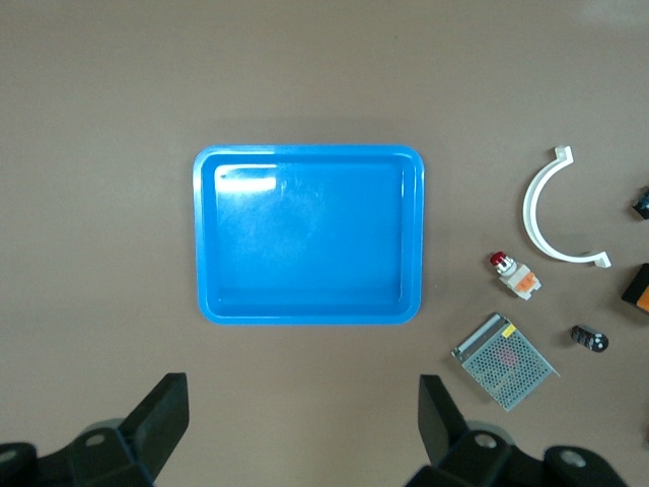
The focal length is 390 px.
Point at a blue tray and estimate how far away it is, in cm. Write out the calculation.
Position in the image: (309, 230)
Endpoints: (196, 234), (422, 234)
Size in pixels = 422 - 196 = 226 px
Physical size ≈ 33.3 cm
Distance = focal length · physical size / size in pixels = 390 · 33.3 / 226 = 57.5 cm
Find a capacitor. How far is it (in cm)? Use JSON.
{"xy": [582, 334], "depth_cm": 60.7}
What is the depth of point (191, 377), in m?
0.63
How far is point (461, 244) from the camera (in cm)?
61.3
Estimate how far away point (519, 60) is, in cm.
58.1
